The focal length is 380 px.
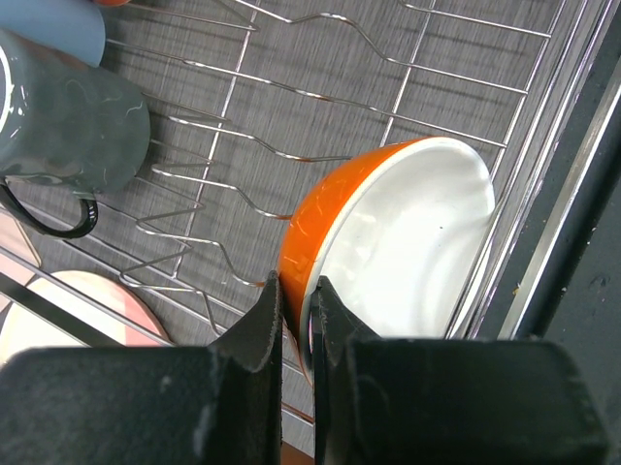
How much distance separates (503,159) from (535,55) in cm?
6.1

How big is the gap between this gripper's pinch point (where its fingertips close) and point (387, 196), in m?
0.06

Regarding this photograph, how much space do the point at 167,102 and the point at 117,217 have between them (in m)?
0.10

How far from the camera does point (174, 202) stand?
0.30m

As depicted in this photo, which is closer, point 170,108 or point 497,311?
point 497,311

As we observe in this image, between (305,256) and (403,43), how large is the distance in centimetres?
18.2

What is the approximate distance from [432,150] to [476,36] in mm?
134

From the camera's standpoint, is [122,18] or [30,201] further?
[30,201]

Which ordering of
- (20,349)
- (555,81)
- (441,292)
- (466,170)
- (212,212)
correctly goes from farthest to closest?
(20,349)
(212,212)
(555,81)
(441,292)
(466,170)

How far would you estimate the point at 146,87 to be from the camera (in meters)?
0.30

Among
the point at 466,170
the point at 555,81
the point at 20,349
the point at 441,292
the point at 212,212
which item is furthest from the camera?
the point at 20,349

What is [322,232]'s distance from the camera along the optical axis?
120mm

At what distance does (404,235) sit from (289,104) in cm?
13.4

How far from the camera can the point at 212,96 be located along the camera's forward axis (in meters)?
0.28

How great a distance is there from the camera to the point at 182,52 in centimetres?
29.2

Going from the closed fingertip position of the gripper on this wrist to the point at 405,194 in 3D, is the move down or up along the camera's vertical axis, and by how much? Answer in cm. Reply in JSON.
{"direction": "up", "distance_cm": 3.7}

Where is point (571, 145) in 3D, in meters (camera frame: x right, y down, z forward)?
(0.146, -0.050, 0.212)

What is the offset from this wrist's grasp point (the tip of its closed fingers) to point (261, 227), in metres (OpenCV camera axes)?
(-0.033, -0.024, 0.125)

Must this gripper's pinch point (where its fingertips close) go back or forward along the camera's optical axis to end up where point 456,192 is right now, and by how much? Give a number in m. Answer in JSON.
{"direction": "forward", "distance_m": 0.021}

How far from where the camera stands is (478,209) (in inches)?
6.81

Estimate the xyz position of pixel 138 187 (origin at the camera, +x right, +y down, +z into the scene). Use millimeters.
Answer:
(-141, -38, 308)

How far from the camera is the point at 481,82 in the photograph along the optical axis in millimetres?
224

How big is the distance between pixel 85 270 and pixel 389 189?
0.28m

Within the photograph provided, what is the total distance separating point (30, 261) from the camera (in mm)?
348

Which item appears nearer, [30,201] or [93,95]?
[93,95]

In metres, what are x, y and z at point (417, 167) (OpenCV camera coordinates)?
(0.043, -0.028, 0.155)

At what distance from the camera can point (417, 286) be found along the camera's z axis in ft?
0.64
